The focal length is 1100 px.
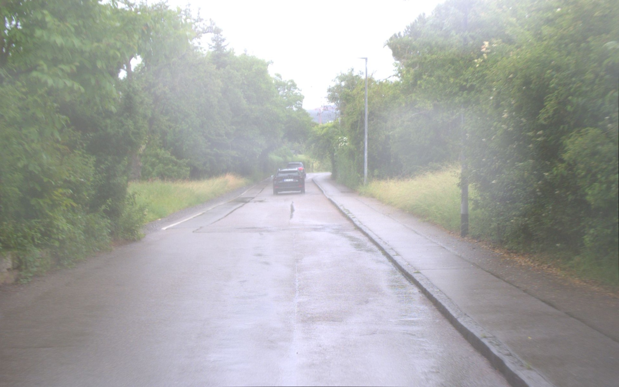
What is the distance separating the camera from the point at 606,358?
809cm

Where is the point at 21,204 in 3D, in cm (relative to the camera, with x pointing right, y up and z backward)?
(-367, -19, -1417)

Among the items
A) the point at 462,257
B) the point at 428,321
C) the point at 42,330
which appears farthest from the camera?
the point at 462,257

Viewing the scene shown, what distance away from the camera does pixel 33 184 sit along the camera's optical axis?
578 inches

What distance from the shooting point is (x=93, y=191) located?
61.5ft

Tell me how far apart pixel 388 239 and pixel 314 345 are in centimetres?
1170

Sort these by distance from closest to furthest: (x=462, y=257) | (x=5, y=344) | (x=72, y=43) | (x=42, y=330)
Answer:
(x=5, y=344), (x=42, y=330), (x=72, y=43), (x=462, y=257)

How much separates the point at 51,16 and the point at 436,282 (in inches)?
308

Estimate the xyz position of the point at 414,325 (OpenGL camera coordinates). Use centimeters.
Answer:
(104, -132, -1078)

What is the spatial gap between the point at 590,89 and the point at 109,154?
10.8 m

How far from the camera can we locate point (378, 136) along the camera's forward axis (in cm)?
5798

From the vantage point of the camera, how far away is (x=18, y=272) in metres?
13.6

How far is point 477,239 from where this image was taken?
20190 millimetres

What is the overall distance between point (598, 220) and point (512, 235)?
3910mm

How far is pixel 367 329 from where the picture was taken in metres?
10.5

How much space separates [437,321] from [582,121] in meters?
3.60

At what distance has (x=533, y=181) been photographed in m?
14.7

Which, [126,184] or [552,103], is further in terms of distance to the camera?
[126,184]

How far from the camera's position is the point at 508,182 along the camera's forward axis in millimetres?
16897

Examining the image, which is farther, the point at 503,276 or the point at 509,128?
the point at 509,128

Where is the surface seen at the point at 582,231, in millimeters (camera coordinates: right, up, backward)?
(3468, -518, -13919)

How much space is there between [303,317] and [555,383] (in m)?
4.29

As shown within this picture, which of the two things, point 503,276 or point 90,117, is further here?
point 90,117
